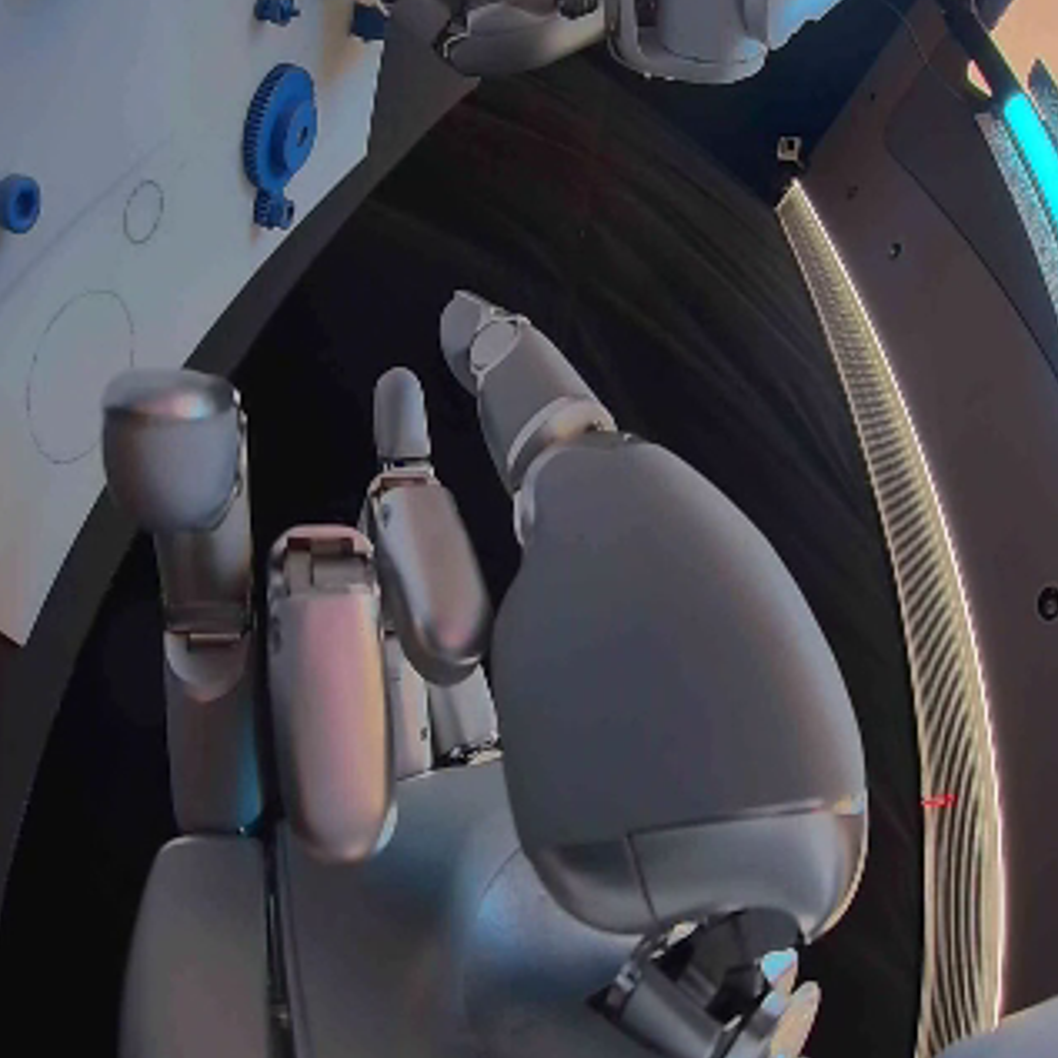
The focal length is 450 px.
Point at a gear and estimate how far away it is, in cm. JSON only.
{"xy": [278, 121], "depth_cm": 19.0}
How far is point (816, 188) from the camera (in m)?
2.171
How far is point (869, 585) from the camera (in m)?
1.067
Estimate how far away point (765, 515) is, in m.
0.980
